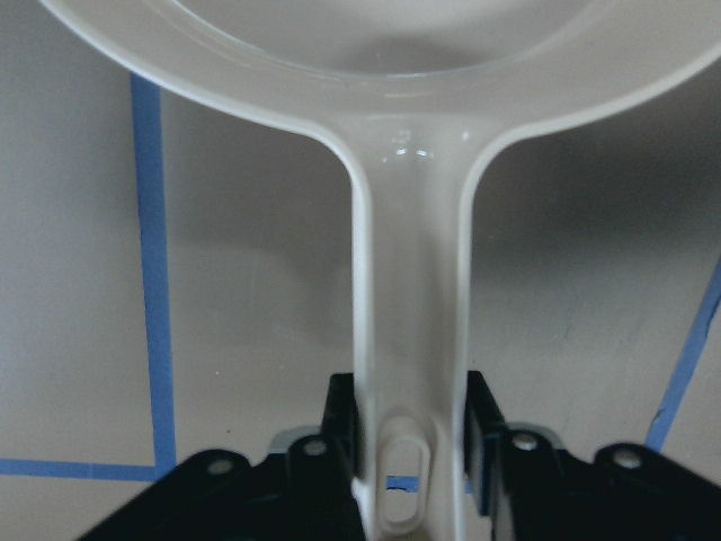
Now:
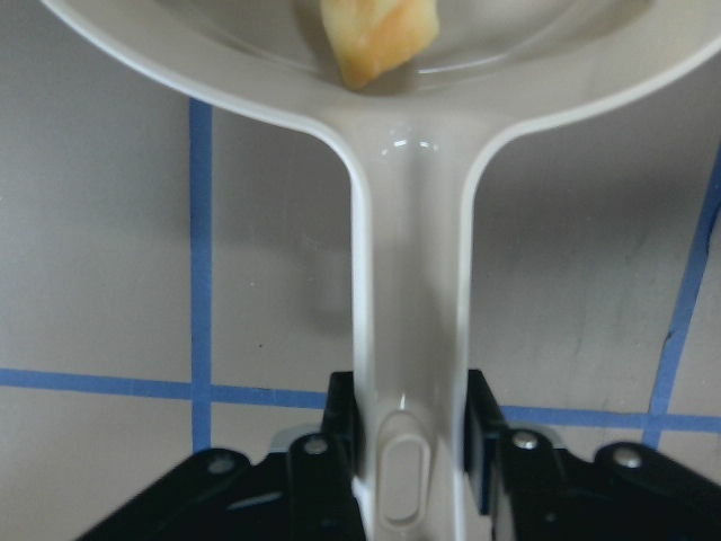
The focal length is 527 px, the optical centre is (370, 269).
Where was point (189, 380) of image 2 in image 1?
[153, 463]
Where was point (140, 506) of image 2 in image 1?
on the gripper
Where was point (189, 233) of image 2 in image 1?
[145, 322]
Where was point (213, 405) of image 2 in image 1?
hidden
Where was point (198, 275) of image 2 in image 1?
[157, 363]
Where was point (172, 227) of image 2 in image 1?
[125, 315]
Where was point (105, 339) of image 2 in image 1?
[58, 426]
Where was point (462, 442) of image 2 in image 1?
moved
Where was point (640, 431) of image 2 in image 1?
hidden
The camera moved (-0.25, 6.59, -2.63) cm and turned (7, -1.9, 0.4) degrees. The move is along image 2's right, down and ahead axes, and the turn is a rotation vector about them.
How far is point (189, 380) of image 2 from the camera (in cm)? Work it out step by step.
Match in image 1: (153, 463)
Lens distortion: small
With the camera's turn undone = (153, 463) rotated by (-7, 1.9, -0.4) degrees = (164, 538)
Parallax in y = 538 − 380 = 158 px
Pixels from centre = 538 − 269 = 269 px
Depth = (focal length × move down − pixels from centre × move ahead) / parallax = (527 × 6.59 − 269 × (-2.63)) / 158 = (3472.93 − (-707.47)) / 158 = 4180.4 / 158 = 26.5 cm
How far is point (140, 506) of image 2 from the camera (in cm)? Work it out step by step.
Match in image 1: it moves with the camera, so can't triangulate
Estimated depth ≈ 9.1 cm
